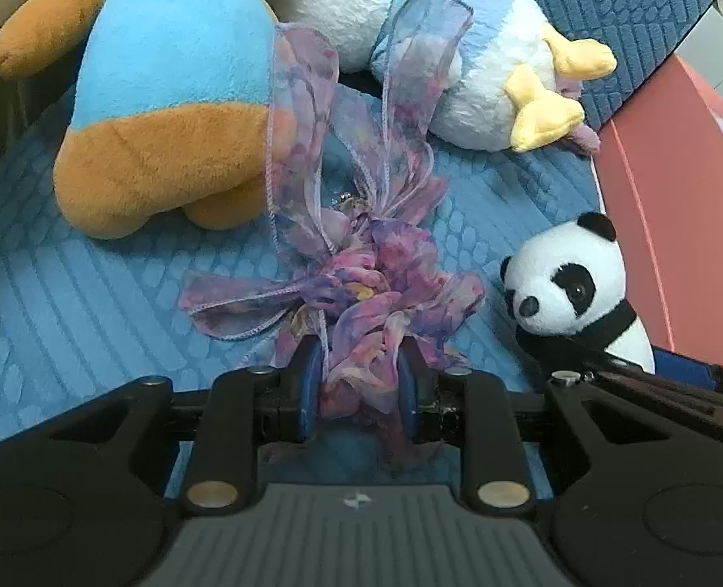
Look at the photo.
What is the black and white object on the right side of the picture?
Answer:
A panda plush toy
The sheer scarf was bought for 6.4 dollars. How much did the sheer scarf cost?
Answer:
6.4 dollars
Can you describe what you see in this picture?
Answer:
A bunched-up sheer floral scarf lies on a blue quilted surface between my gripper's jaws, with several stuffed toys around it.
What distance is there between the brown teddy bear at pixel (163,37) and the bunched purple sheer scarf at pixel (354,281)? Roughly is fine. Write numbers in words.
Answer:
Ten centimetres
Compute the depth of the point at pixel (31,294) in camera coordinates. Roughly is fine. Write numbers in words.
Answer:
Sixteen centimetres
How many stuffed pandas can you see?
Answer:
I can see one stuffed panda.
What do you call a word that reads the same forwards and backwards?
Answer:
A word that reads the same in both directions is called a palindrome.
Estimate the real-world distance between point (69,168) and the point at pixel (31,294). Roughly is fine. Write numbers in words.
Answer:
Five centimetres
